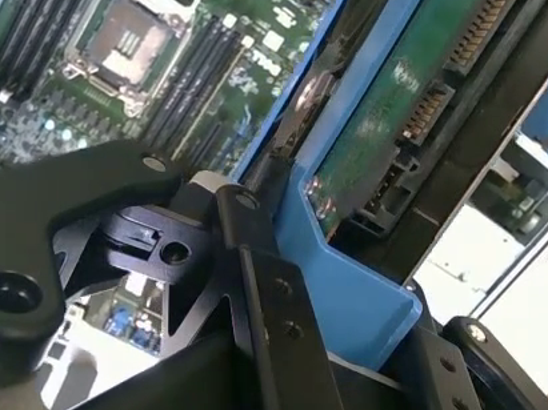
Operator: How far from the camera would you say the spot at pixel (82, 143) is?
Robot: Roughly 46.2 centimeters from the viewpoint.
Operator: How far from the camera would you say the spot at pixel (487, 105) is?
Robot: Roughly 11.4 centimeters from the viewpoint.
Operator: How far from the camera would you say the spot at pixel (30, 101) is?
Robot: Roughly 45.1 centimeters from the viewpoint.
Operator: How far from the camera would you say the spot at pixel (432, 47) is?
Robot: Roughly 11.8 centimeters from the viewpoint.
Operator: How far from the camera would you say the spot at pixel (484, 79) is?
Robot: Roughly 11.3 centimeters from the viewpoint.
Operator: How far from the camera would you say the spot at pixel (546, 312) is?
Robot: Roughly 61.2 centimeters from the viewpoint.
